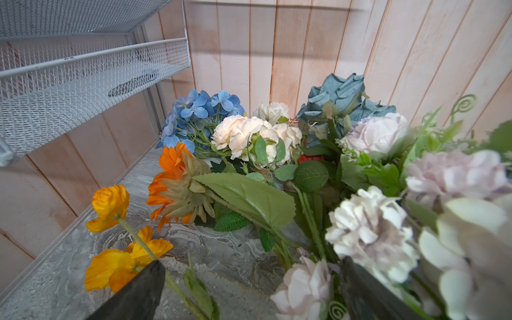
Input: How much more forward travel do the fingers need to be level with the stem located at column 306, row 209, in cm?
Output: 10.8 centimetres more.
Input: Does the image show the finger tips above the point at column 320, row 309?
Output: Yes.
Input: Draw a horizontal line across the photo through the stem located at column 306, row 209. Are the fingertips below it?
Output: Yes.
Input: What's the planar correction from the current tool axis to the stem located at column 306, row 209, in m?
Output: Move 0.069 metres to the right and 0.053 metres down.
